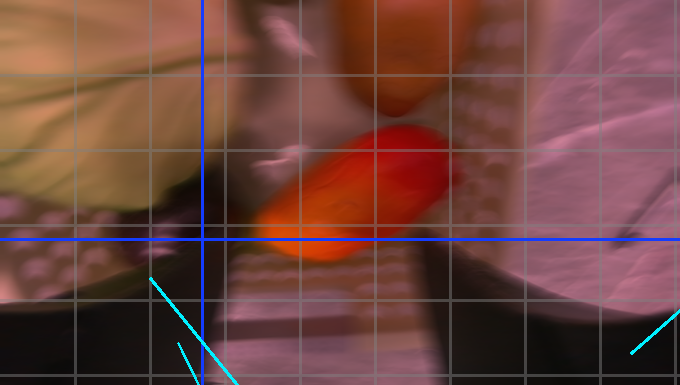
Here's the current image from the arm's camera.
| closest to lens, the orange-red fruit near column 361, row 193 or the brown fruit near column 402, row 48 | The brown fruit |
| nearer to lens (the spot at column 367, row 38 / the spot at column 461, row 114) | The spot at column 367, row 38 |
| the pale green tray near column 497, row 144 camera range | 13.9 centimetres |
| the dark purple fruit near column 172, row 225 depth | 15.6 centimetres |
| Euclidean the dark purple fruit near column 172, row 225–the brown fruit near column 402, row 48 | 12.4 centimetres |
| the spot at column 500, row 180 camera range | 13.9 centimetres |
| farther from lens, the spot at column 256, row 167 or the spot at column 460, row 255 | The spot at column 256, row 167 |
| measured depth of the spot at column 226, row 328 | 16.4 centimetres |
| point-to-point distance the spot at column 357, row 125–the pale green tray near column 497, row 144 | 8.3 centimetres |
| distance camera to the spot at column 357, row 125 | 20.0 centimetres |
